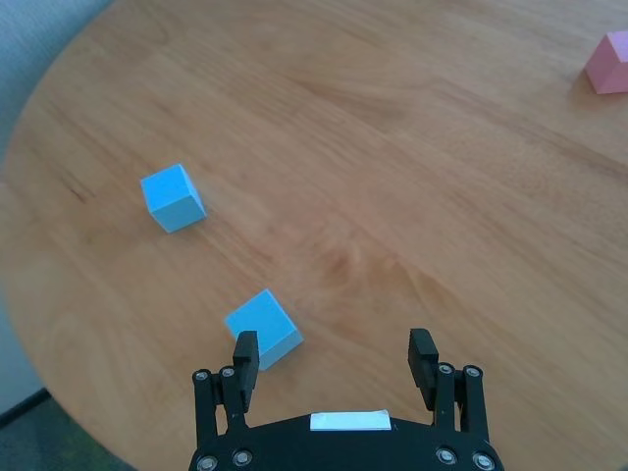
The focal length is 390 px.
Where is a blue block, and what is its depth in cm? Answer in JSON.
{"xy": [262, 314], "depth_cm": 21.4}
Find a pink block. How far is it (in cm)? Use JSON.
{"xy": [606, 68], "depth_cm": 27.9}
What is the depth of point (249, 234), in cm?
27.2
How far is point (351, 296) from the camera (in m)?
0.24
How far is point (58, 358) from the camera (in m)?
0.25
